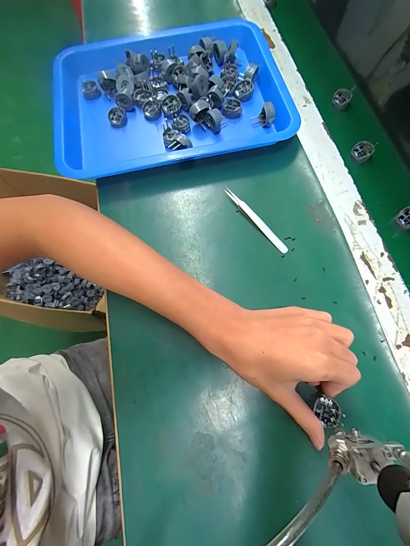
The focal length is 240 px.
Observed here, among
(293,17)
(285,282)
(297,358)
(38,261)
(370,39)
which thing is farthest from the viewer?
(370,39)

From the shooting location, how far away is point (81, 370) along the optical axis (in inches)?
17.18

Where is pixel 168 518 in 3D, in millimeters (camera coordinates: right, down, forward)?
(-33, 223, 219)

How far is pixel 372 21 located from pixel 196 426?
1396 millimetres

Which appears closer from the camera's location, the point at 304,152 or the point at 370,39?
the point at 304,152

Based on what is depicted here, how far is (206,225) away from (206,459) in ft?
0.828

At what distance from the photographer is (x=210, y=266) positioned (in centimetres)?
29.4

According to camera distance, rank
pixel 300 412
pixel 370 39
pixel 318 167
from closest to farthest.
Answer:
pixel 300 412
pixel 318 167
pixel 370 39

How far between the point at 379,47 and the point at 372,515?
4.794ft

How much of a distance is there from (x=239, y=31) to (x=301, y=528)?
600 millimetres

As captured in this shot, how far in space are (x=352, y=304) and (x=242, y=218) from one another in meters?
0.163

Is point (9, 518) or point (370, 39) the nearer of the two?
point (9, 518)

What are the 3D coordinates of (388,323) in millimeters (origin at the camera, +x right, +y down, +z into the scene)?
(201, 55, 264)

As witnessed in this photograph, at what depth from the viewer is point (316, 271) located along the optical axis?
0.933ft

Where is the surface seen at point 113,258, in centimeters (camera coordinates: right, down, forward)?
(-9.3, -1.5, 24.5)

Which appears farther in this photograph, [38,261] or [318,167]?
[38,261]

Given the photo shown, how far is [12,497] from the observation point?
0.236 meters

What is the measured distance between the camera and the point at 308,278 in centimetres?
28.3

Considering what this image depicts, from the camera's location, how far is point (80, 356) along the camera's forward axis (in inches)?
18.07

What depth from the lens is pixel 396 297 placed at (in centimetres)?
27.3

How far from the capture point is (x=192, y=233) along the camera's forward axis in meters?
0.309

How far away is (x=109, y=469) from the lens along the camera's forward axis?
37.2 centimetres

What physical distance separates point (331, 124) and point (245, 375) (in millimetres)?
431
